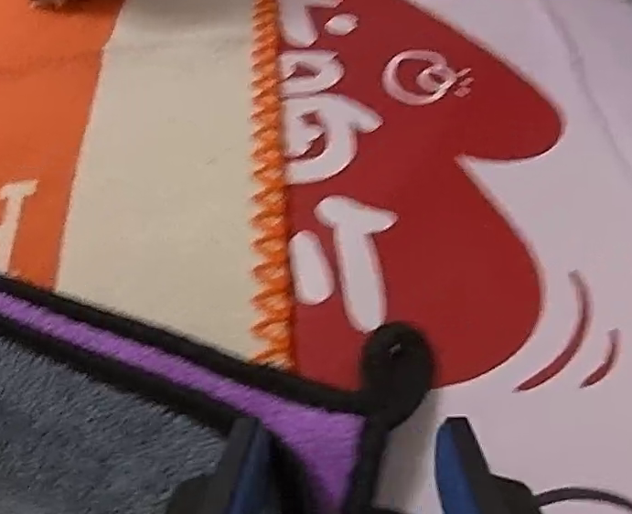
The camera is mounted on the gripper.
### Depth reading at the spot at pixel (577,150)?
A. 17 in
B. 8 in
B

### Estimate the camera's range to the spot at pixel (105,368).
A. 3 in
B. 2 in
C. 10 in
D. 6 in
D

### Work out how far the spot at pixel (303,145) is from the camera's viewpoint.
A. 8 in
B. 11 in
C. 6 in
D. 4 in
A

